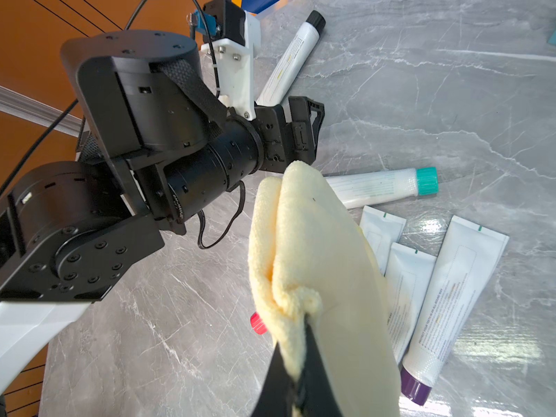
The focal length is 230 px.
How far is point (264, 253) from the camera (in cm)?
9.4
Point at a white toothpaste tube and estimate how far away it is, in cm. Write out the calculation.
Pixel: (474, 246)
Opposite edges: (409, 398), (481, 226)
Size in pixels = sqrt((481 - 409)^2 + (398 - 226)^2) = 186 px
Physical size: about 17.5 cm
Distance = focal length * physical size / size in pixels = 230 * 17.5 / 186 = 21.6 cm
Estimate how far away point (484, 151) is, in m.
0.254
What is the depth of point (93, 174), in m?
0.169
